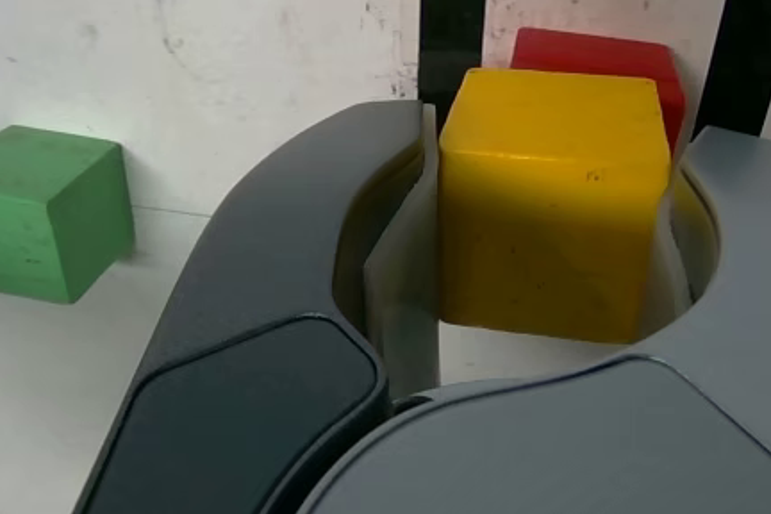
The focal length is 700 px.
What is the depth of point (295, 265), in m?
0.08
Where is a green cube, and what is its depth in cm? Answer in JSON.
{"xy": [31, 209], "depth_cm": 20.0}
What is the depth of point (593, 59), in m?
0.17
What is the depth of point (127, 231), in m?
0.24
